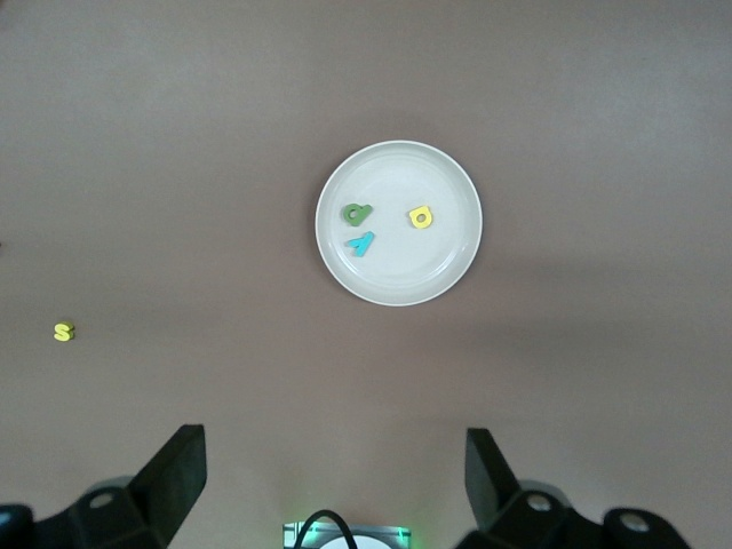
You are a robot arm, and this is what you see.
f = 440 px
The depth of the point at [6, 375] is 0.610 m.
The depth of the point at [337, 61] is 0.500 m.
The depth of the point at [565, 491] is 0.654 m.
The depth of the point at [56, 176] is 0.535 m.
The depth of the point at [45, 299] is 0.579 m.
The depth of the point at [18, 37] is 0.494 m.
